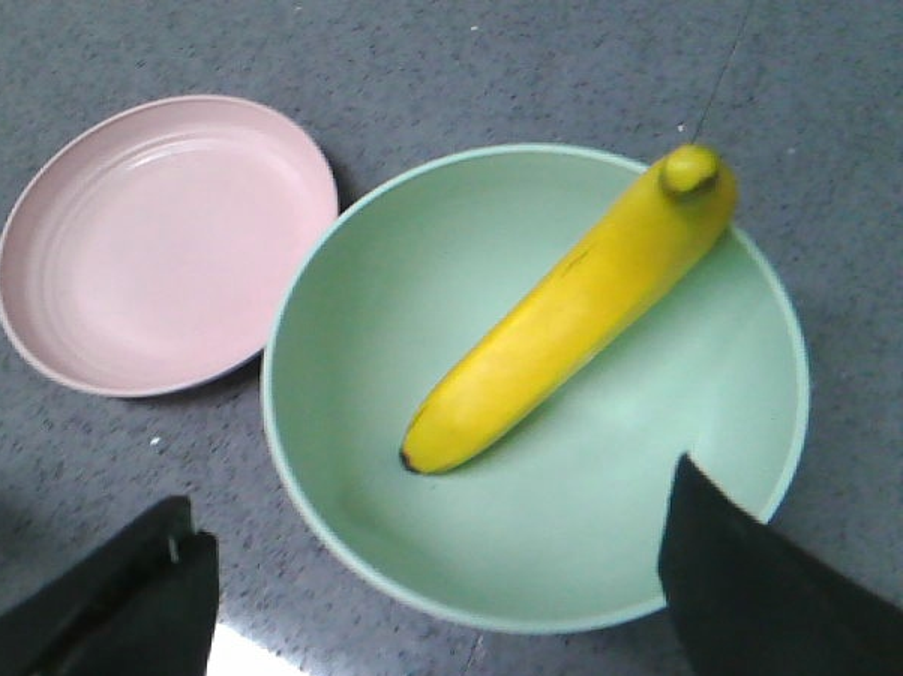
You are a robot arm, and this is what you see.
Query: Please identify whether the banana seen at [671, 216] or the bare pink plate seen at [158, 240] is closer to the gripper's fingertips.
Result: banana
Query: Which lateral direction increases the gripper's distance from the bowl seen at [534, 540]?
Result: left
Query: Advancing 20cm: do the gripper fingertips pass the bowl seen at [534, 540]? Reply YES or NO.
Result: YES
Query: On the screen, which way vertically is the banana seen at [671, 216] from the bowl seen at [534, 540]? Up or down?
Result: up
